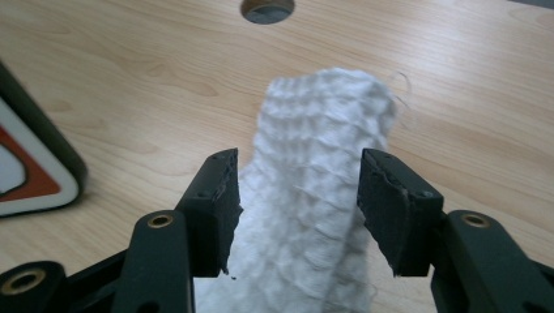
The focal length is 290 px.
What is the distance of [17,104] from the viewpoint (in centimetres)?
12.5

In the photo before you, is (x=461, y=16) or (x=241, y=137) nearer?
(x=241, y=137)

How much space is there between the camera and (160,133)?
19.4 cm

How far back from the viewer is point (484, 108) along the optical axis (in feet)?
0.606

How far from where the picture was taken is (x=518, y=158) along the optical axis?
0.546 feet

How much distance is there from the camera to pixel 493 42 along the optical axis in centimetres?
21.1

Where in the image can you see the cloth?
(327, 111)

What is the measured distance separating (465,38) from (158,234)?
0.254m

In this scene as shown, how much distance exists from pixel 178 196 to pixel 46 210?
0.083 metres

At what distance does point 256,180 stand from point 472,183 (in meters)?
0.124

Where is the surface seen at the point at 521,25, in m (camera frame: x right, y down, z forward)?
(0.189, -0.101, 0.217)

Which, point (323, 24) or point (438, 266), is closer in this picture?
point (438, 266)

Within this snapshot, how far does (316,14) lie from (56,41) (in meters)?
0.230

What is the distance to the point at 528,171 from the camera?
16.2cm

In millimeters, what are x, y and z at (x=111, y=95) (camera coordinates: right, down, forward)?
(-125, -46, 214)

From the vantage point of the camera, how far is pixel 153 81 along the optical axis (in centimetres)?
21.8

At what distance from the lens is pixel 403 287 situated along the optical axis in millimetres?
141

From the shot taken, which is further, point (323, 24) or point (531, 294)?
point (323, 24)
